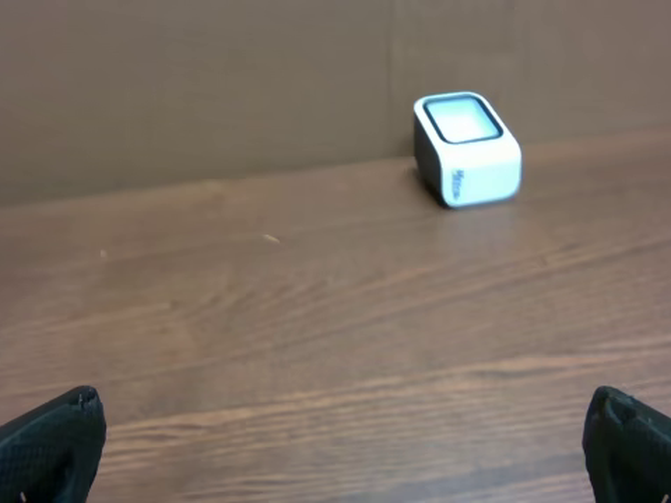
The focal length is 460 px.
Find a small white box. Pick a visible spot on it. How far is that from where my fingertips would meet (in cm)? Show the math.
Where the fingertips would meet: at (332, 413), depth ~ 9.5 cm
Small white box: at (467, 151), depth ~ 46.8 cm
Ahead = object depth - fingertip depth = 46.8 - 9.5 = 37.3 cm
Right of the fingertips ~ 13.5 cm
Down from the fingertips ~ -13.8 cm
Total distance = sqrt(ahead**2 + right**2 + down**2) = sqrt(37.3**2 + 13.5**2 + (-13.8)**2) = 42.0 cm
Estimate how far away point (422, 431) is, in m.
0.27
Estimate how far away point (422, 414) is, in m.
0.28
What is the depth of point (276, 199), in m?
0.54
